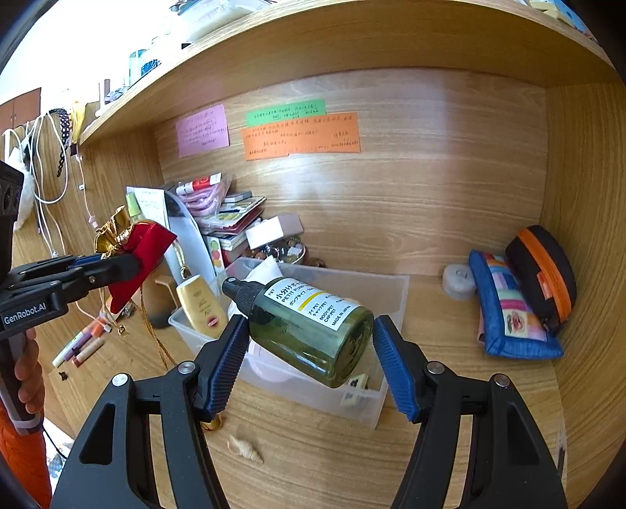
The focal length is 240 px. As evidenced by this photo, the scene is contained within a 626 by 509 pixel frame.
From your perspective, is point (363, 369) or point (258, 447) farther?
point (363, 369)

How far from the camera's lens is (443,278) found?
359mm

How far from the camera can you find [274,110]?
0.341 metres

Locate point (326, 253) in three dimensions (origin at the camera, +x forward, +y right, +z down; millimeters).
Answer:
(446, 31, -14)

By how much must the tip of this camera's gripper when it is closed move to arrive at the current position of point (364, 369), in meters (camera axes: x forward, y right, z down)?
(0.128, 0.064, 0.090)

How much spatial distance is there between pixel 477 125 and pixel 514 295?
240 mm

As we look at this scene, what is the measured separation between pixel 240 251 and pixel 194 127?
11.19 inches

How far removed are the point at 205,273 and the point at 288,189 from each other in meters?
0.209

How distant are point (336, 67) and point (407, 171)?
0.610ft

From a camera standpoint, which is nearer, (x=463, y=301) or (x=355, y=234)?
(x=463, y=301)

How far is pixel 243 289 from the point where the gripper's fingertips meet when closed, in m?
0.042

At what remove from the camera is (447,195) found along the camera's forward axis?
318 mm

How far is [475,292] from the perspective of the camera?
323 millimetres

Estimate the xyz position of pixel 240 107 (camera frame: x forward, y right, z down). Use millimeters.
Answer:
(354, -122, -271)

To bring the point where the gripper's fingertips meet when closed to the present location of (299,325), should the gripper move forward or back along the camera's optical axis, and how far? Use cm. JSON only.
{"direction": "back", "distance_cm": 3.2}

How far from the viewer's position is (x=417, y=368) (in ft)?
0.234

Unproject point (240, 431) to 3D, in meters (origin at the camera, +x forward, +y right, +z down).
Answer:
(0.199, -0.073, 0.179)

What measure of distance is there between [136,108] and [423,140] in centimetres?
41.2

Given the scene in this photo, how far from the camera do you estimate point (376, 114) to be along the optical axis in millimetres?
296

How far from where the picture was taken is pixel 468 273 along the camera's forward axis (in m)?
0.333

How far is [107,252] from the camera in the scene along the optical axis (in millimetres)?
134

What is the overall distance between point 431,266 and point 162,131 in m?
0.640

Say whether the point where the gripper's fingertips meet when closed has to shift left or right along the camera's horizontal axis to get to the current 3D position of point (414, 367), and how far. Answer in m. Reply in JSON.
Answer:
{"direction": "right", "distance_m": 0.035}

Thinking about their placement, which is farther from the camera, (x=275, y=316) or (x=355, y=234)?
(x=355, y=234)

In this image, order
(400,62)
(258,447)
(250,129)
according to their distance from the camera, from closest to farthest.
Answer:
(258,447)
(400,62)
(250,129)

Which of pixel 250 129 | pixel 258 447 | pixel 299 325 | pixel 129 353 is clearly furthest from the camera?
pixel 250 129

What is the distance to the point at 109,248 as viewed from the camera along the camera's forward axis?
0.134 meters
